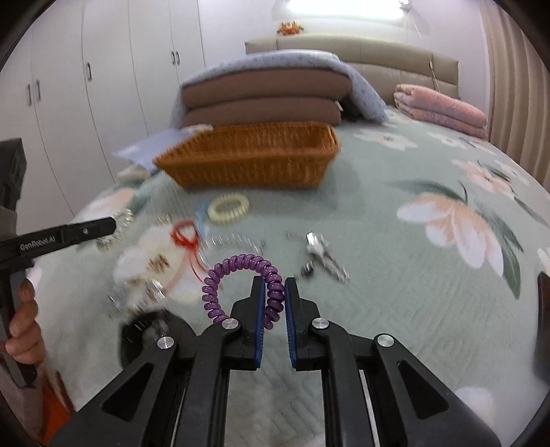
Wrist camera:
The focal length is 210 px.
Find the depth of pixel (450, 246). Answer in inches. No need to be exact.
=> 7 in
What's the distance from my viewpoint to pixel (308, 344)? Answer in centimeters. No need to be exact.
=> 7 cm
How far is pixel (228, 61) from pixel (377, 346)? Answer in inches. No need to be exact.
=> 34 in
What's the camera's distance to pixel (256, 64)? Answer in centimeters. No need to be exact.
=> 57 cm
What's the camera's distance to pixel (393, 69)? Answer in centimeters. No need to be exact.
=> 112 cm
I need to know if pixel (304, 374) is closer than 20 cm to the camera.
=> Yes
